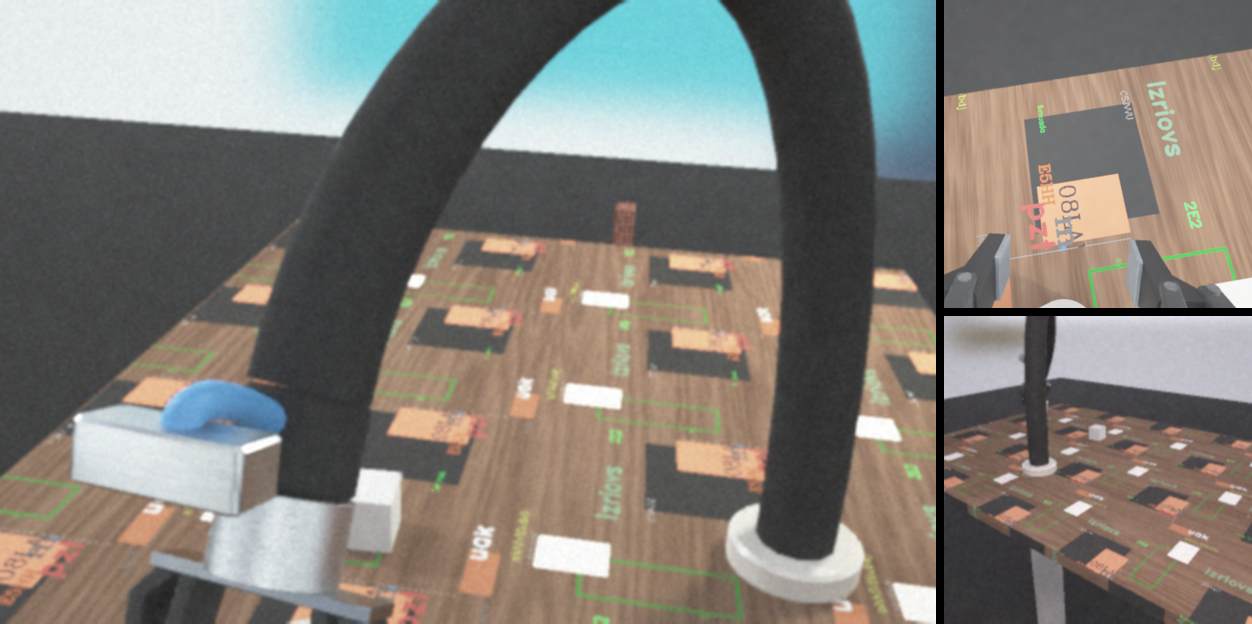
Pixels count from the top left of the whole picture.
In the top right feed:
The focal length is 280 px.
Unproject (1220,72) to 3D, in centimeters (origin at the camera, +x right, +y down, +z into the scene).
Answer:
(11.5, -7.7, 27.1)

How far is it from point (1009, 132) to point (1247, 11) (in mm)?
1467

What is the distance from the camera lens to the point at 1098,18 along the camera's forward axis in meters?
1.282

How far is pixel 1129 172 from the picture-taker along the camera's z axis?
0.775 ft

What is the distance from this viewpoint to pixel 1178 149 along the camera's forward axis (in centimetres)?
24.5

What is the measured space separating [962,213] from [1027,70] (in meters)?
1.063

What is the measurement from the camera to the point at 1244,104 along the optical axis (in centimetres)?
26.1

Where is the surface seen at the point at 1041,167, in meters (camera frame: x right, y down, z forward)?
(-0.048, 0.011, 0.233)

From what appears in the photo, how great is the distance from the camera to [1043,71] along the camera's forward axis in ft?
3.873

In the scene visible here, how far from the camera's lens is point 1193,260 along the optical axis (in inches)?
8.55

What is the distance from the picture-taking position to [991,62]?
3.886ft

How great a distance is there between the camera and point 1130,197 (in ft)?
0.753

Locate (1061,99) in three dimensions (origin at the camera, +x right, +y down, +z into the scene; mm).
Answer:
(-34, -51, 254)

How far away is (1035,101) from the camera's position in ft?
0.829
